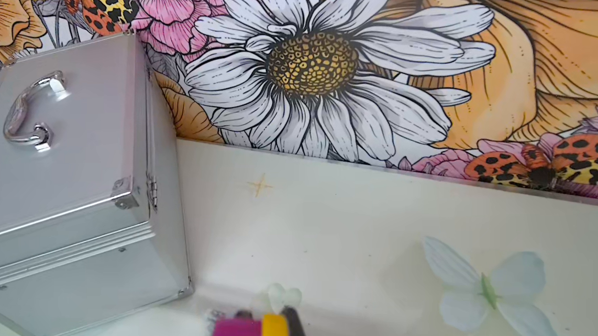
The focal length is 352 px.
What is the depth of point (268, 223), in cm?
40.4
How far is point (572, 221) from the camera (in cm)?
35.6
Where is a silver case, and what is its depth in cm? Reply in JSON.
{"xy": [63, 186], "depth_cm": 26.5}
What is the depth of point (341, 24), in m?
0.344
